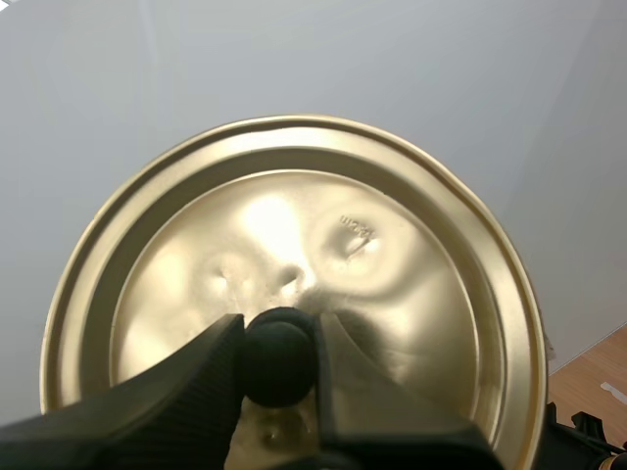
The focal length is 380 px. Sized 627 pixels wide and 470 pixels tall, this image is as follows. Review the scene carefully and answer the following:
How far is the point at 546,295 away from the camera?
57.0 cm

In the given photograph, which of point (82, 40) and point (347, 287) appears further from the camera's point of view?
point (82, 40)

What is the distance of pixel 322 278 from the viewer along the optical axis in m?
0.141

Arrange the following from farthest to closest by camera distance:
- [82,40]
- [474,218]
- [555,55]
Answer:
[555,55]
[82,40]
[474,218]

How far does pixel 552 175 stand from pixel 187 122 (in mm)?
469

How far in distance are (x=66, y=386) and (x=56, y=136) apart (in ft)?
1.088

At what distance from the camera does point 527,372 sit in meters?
0.122

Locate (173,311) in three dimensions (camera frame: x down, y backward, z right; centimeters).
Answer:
(3.0, -14.4, -5.6)

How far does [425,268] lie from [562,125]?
479mm

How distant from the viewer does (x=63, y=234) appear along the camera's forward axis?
39.1 cm

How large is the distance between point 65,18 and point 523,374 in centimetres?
45.2

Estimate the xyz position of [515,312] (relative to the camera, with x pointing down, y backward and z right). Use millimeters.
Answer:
(26, -125, 64)

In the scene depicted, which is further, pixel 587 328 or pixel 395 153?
pixel 587 328

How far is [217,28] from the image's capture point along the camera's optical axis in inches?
14.94

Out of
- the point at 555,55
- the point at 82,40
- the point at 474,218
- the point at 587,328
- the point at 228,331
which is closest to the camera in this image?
the point at 228,331

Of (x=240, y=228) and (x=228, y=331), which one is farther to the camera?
(x=240, y=228)

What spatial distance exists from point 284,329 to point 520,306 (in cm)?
7.8

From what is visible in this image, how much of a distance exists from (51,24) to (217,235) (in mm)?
353

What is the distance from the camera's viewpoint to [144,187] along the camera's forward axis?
0.141 m

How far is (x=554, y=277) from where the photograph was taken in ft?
1.852

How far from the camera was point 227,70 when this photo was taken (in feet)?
1.285

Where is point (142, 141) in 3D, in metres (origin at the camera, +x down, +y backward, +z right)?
(-0.095, -0.388, -0.182)

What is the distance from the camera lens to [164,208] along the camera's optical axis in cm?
14.5
